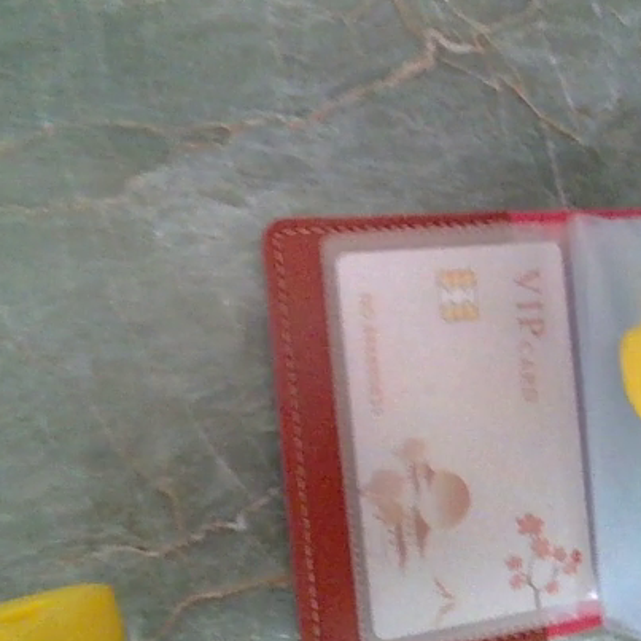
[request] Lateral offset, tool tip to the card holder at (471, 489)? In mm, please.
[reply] Right by 12 mm.
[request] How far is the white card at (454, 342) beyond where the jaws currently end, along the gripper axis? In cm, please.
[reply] Approx. 7 cm.
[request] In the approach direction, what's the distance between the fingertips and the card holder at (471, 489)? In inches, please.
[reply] Approx. 2 in.
